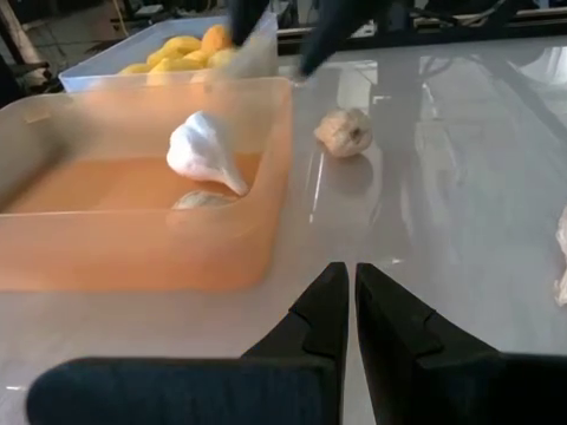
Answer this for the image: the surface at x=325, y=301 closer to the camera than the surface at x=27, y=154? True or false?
True
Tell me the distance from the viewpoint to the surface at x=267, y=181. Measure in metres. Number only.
0.226
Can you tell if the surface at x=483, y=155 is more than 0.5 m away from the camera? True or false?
False
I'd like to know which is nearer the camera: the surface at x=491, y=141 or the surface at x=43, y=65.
surface at x=491, y=141
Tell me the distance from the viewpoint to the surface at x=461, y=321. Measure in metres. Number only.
0.185
